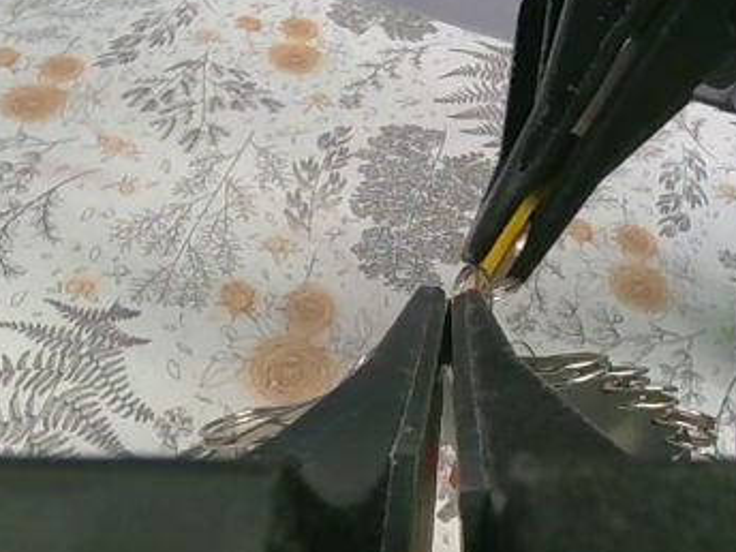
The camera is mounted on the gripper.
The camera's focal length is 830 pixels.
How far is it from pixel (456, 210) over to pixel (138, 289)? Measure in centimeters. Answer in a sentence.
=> distance from pixel (456, 210) to pixel (138, 289) is roughly 20 cm
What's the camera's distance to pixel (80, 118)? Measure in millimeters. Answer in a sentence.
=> Pixel (80, 118) has a depth from the camera of 550 mm.
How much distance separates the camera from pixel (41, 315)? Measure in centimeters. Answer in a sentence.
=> The depth of pixel (41, 315) is 44 cm.
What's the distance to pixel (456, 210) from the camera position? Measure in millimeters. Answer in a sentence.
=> The distance between the lens and pixel (456, 210) is 531 mm.
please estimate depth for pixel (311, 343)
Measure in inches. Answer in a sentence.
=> The range from the camera to pixel (311, 343) is 18 in.
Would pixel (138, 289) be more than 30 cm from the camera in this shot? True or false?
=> True
